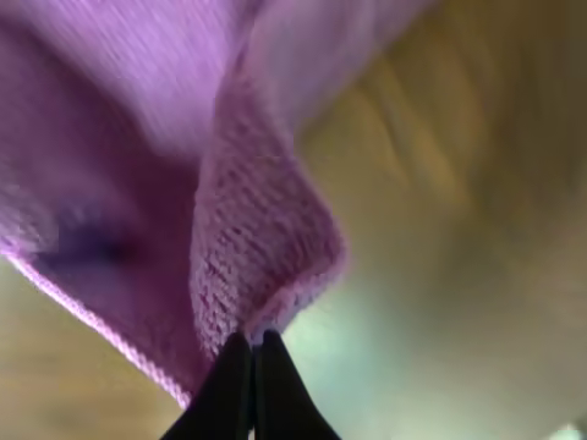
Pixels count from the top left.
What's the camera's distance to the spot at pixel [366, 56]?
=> about 16.2 centimeters
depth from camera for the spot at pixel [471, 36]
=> about 17.7 centimeters
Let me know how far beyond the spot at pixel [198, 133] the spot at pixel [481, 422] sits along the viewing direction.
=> about 33.2 centimeters
